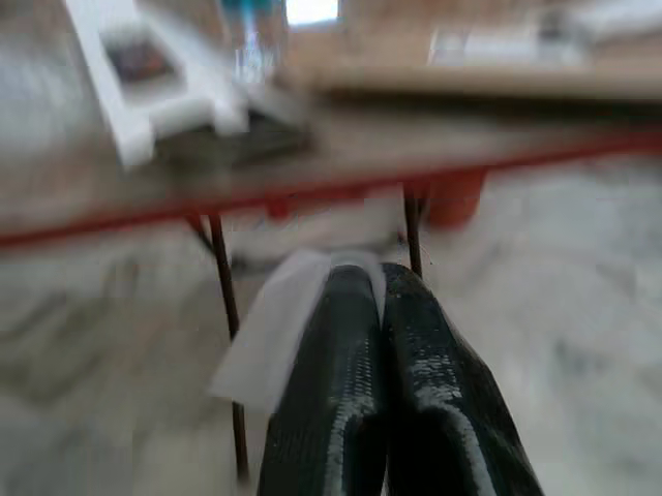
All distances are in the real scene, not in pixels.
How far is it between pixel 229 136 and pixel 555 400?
907mm

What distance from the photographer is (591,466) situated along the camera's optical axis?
803 millimetres

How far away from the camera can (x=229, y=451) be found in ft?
2.804

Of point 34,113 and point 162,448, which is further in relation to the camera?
point 162,448

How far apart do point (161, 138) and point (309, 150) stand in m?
0.082

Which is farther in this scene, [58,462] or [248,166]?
[58,462]

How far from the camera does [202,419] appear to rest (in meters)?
0.907

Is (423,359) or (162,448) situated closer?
(423,359)

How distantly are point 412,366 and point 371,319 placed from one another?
12mm

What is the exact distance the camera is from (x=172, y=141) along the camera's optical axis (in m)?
0.224

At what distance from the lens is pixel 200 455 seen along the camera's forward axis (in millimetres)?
854

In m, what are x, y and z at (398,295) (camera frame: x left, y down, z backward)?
(-0.011, 0.008, -0.076)

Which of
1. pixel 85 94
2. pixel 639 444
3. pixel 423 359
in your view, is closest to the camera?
pixel 423 359

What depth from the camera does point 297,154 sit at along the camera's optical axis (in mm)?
246

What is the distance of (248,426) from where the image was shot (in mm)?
879

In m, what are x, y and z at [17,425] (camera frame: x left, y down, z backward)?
(0.711, 0.392, -0.939)

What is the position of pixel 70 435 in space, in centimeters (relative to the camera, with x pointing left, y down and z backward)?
(57.5, 40.3, -91.0)

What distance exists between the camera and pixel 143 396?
0.959m

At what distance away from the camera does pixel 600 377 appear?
89.7cm

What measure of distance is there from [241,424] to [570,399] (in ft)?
2.202

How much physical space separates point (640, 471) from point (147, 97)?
1010mm

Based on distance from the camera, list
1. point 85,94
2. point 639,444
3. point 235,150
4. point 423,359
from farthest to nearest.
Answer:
point 639,444
point 85,94
point 235,150
point 423,359
